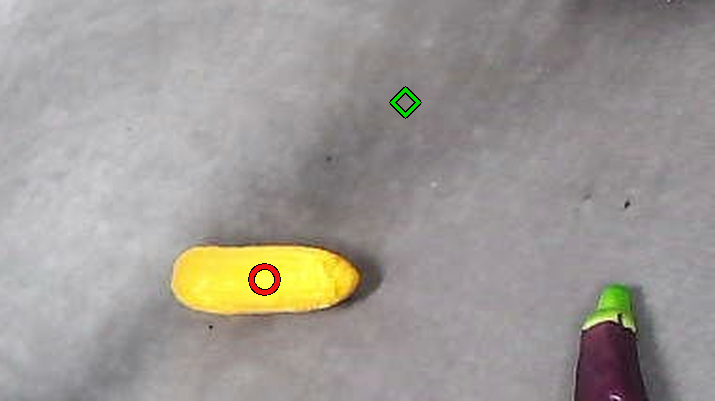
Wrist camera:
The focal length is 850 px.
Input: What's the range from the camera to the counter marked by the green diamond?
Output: 0.563 m or so.
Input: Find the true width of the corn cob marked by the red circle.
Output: Somewhere near 0.041 m.
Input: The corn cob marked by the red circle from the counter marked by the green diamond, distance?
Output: Approximately 0.159 m.
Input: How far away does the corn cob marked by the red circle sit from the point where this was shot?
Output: I'd estimate 0.501 m.
